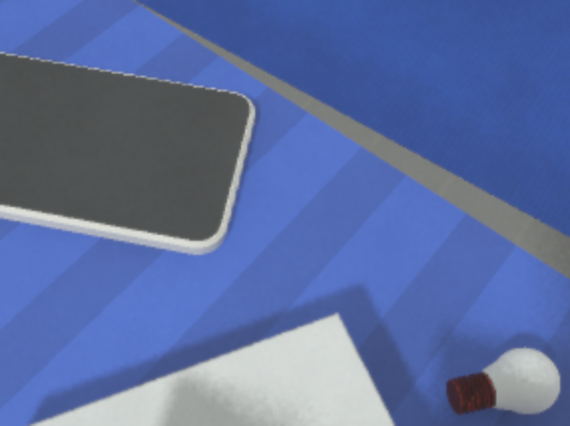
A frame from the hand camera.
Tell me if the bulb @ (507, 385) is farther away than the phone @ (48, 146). no
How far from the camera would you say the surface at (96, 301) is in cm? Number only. 26.9
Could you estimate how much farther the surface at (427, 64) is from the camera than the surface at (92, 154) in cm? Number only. 124.6
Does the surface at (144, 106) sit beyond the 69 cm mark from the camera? no
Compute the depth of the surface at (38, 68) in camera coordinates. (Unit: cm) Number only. 31.5
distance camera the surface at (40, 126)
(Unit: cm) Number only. 29.9
